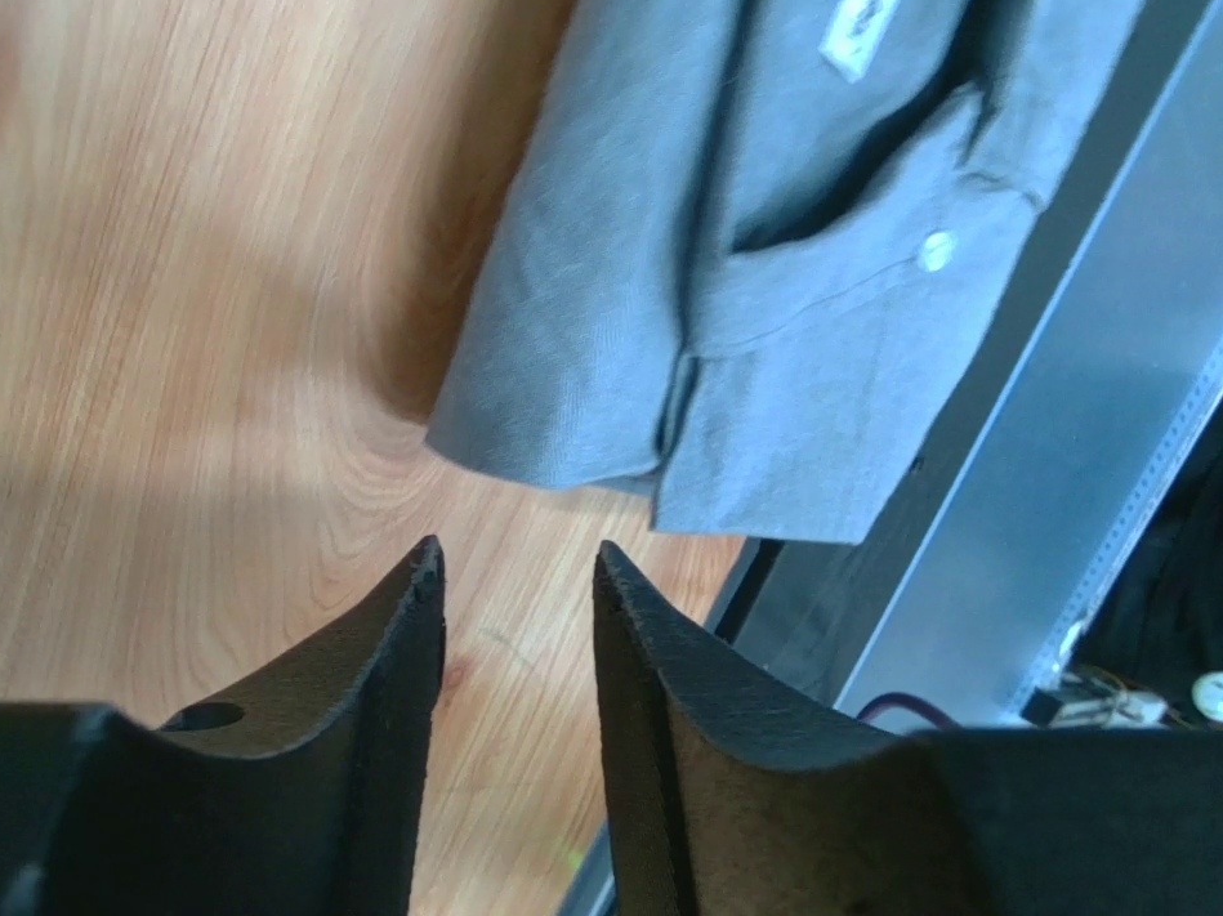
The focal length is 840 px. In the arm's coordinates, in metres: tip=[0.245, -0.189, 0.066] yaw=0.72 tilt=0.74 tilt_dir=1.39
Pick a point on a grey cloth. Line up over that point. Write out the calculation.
Grey cloth: at (772, 205)
Where the gripper would land: (373, 454)
Gap right in the image ≈ 0.087 m
Gap up in the image ≈ 0.053 m
Image right, in the arm's axes = (cos(yaw), sin(yaw)) = (cos(0.72), sin(0.72)) = (0.752, 0.659)
Image up, in the arm's axes = (-sin(yaw), cos(yaw)) = (-0.659, 0.752)
Move = gap right · image right + gap up · image up = 0.087 · (0.752, 0.659) + 0.053 · (-0.659, 0.752) = (0.030, 0.097) m
New position = tip + move = (0.245, -0.189) + (0.030, 0.097) = (0.275, -0.092) m
Length of the move = √(0.030² + 0.097²) = 0.102 m
Lined up before moving (within 0.02 m)? 0.102 ≥ 0.02, so no
